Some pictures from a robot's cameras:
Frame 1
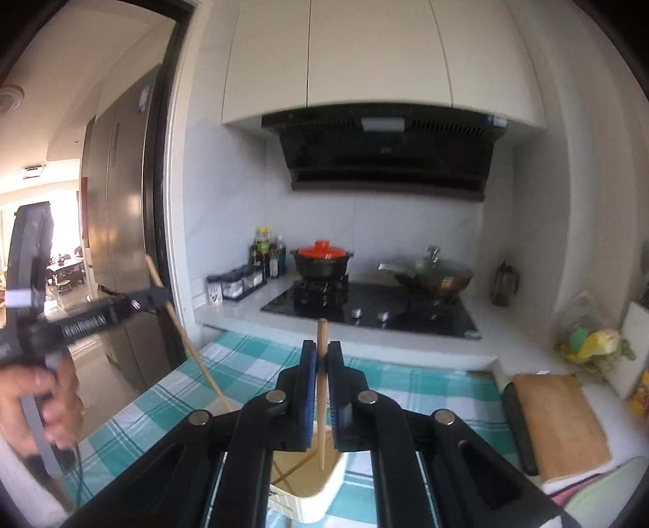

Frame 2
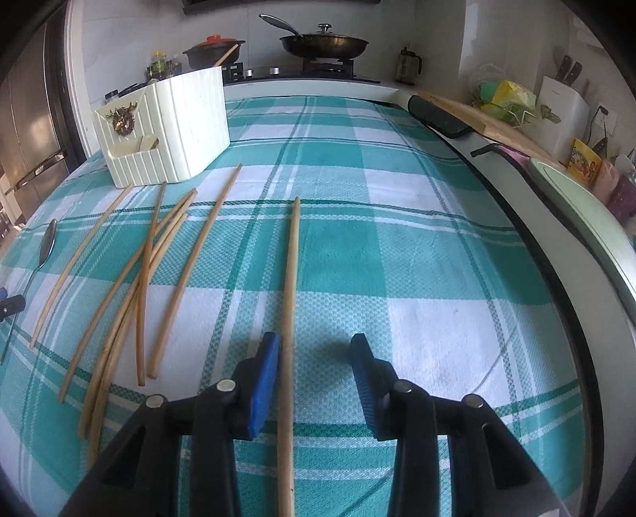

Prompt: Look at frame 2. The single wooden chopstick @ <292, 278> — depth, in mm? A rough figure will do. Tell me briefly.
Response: Looks like 152 millimetres.

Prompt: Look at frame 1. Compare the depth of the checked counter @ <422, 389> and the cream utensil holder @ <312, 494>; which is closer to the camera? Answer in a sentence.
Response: The cream utensil holder is closer.

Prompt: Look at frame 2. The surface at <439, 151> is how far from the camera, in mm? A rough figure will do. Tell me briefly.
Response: Roughly 325 millimetres.

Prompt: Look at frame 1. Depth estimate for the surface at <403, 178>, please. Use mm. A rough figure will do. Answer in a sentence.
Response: The camera is 938 millimetres from the surface at <403, 178>.

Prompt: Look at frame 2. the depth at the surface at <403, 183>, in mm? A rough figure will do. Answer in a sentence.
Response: It's about 239 millimetres away.

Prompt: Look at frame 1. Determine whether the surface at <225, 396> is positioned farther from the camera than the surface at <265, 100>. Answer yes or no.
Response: No.

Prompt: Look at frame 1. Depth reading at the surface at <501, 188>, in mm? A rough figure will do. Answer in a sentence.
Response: It's 879 millimetres away.

